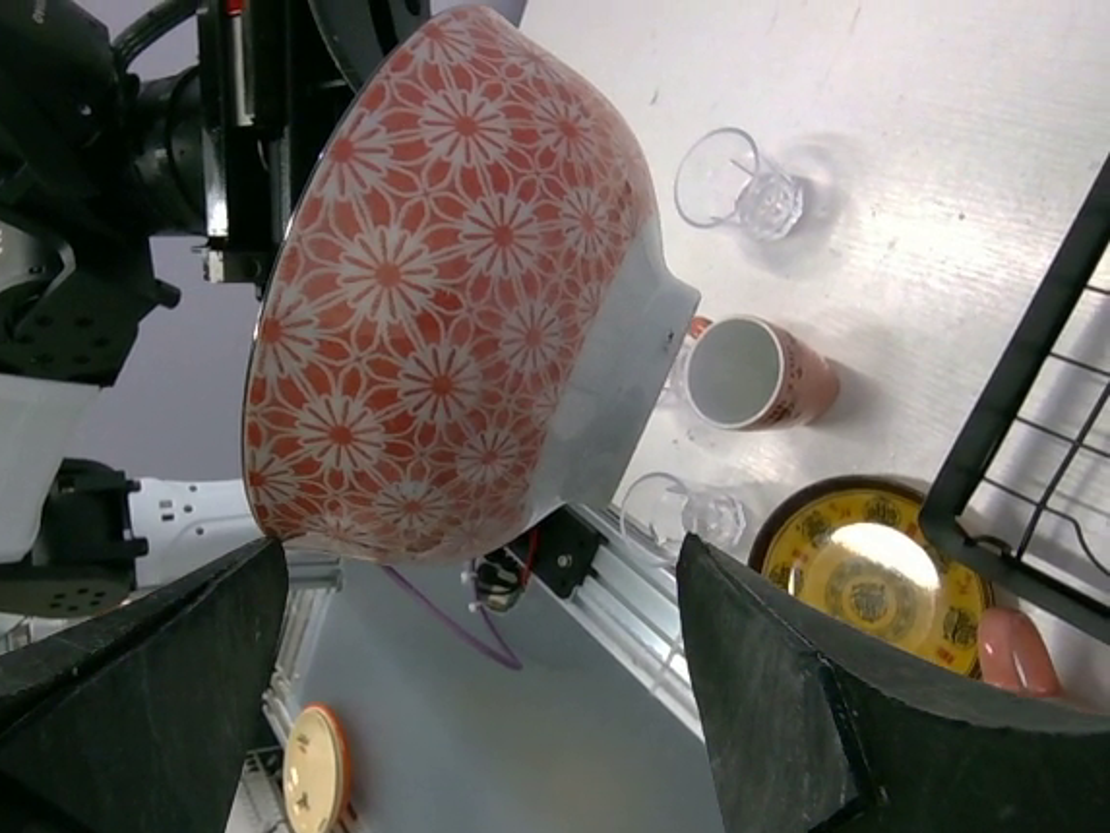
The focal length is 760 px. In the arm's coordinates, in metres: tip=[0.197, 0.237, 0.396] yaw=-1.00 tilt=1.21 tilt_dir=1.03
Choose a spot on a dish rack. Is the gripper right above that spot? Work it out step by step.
Dish rack: at (1017, 508)
Spot straight below the gripper: (1059, 550)
Error right in the image ≈ -0.018 m
Error up in the image ≈ 0.022 m
Image right, in the arm's axes = (cos(yaw), sin(yaw)) = (cos(-1.00), sin(-1.00)) = (0.540, -0.841)
Image up, in the arm's axes = (-sin(yaw), cos(yaw)) = (0.841, 0.540)
Move = error right × image right + error up × image up = -0.018 × (0.540, -0.841) + 0.022 × (0.841, 0.540) = (0.009, 0.027) m
Goal = tip + move = (0.197, 0.237) + (0.009, 0.027) = (0.206, 0.264) m
Length of the move = √(0.009² + 0.027²) = 0.028 m
Lined up (within 0.02 m)? 0.028 ≥ 0.02, so no
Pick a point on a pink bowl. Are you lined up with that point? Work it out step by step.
Pink bowl: at (471, 217)
Spot straight below the gripper: (1059, 550)
Error right in the image ≈ 0.038 m (measured in the arm's xy plane; from this camera angle, the point appears left of the landing spot)
Error up in the image ≈ 0.048 m
Image right, in the arm's axes = (cos(yaw), sin(yaw)) = (cos(-1.00), sin(-1.00)) = (0.540, -0.841)
Image up, in the arm's axes = (-sin(yaw), cos(yaw)) = (0.841, 0.540)
Move = error right × image right + error up × image up = 0.038 × (0.540, -0.841) + 0.048 × (0.841, 0.540) = (0.061, -0.006) m
Goal = tip + move = (0.197, 0.237) + (0.061, -0.006) = (0.258, 0.231) m
Length of the move = √(0.061² + (-0.006)²) = 0.061 m
Lined up (within 0.02 m)? 0.061 ≥ 0.02, so no
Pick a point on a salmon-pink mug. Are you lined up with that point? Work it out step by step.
Salmon-pink mug: at (750, 376)
Spot straight below the gripper: (1059, 550)
Error right in the image ≈ -0.130 m
Error up in the image ≈ 0.103 m
Image right, in the arm's axes = (cos(yaw), sin(yaw)) = (cos(-1.00), sin(-1.00)) = (0.540, -0.841)
Image up, in the arm's axes = (-sin(yaw), cos(yaw)) = (0.841, 0.540)
Move = error right × image right + error up × image up = -0.130 × (0.540, -0.841) + 0.103 × (0.841, 0.540) = (0.016, 0.165) m
Goal = tip + move = (0.197, 0.237) + (0.016, 0.165) = (0.213, 0.402) m
Length of the move = √(0.016² + 0.165²) = 0.166 m
Lined up (within 0.02 m)? 0.166 ≥ 0.02, so no
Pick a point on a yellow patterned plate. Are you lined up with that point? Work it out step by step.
Yellow patterned plate: at (845, 547)
Spot straight below the gripper: (1059, 550)
Error right in the image ≈ -0.117 m
Error up in the image ≈ 0.003 m
Image right, in the arm's axes = (cos(yaw), sin(yaw)) = (cos(-1.00), sin(-1.00)) = (0.540, -0.841)
Image up, in the arm's axes = (-sin(yaw), cos(yaw)) = (0.841, 0.540)
Move = error right × image right + error up × image up = -0.117 × (0.540, -0.841) + 0.003 × (0.841, 0.540) = (-0.061, 0.100) m
Goal = tip + move = (0.197, 0.237) + (-0.061, 0.100) = (0.136, 0.337) m
Length of the move = √((-0.061)² + 0.100²) = 0.117 m
Lined up (within 0.02 m)? 0.117 ≥ 0.02, so no
